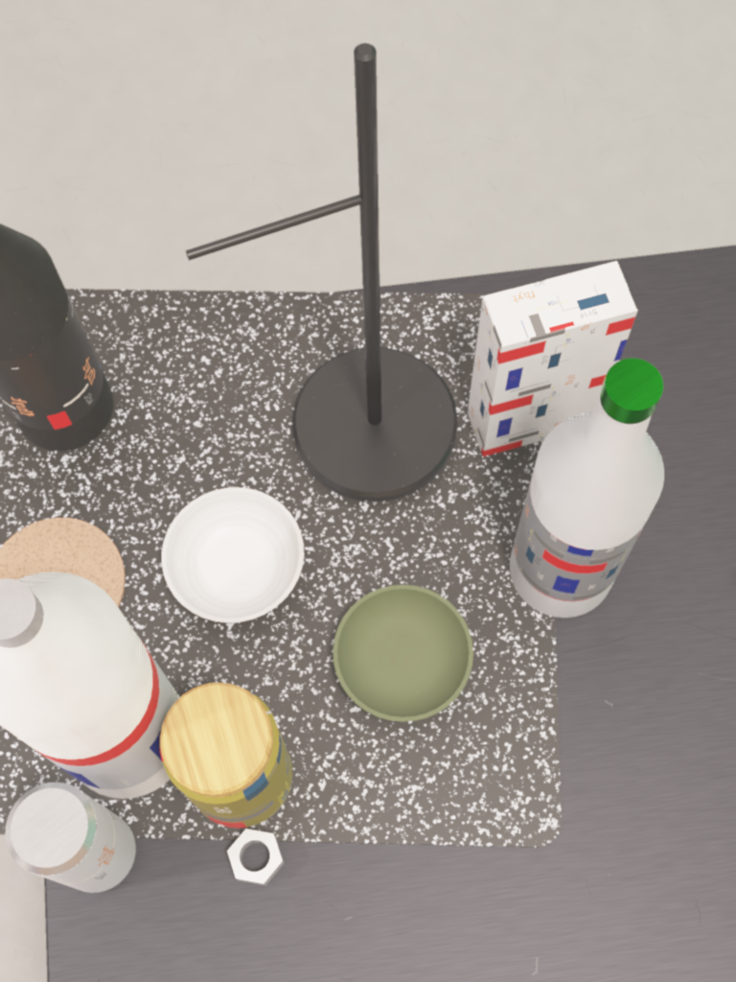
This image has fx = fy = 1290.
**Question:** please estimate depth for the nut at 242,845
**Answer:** 33.7 inches.

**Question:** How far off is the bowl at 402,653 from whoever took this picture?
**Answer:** 36.1 inches.

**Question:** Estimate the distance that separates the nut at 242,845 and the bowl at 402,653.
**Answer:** 6.8 inches.

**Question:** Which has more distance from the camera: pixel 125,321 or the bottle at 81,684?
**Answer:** Pixel 125,321.

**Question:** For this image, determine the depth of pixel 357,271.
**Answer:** 78.2 inches.

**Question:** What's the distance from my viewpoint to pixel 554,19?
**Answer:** 85.0 inches.

